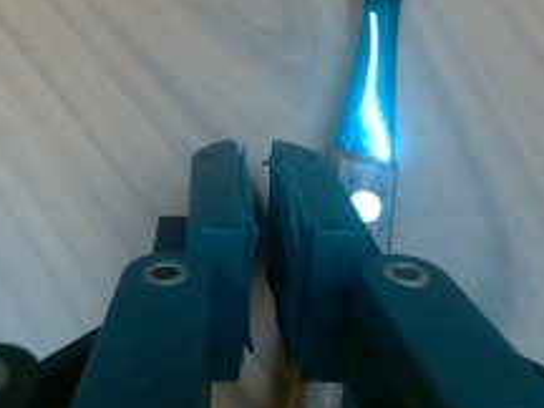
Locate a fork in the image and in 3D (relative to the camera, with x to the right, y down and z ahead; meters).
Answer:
[374,64], at (0.021, -0.030, 0.119)

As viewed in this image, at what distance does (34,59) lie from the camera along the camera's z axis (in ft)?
0.359

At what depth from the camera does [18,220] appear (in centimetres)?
10.4

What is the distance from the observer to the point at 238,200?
0.081 m

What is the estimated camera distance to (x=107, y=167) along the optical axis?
0.108m

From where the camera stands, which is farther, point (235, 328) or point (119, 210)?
point (119, 210)

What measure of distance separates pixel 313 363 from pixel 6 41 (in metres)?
0.089

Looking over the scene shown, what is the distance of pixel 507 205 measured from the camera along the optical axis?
0.119 metres

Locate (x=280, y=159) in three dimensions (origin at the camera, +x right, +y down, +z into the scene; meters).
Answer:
(0.001, -0.007, 0.092)

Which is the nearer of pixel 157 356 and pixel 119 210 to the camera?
pixel 157 356

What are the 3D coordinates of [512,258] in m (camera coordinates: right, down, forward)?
(0.048, 0.011, 0.117)

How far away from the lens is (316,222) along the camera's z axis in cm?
7.7

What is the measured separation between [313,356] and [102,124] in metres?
0.063

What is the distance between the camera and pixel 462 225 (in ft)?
0.384

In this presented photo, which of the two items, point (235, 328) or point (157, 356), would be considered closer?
point (157, 356)

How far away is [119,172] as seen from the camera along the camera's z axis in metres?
0.108

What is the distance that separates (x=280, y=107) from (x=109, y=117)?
0.036 metres
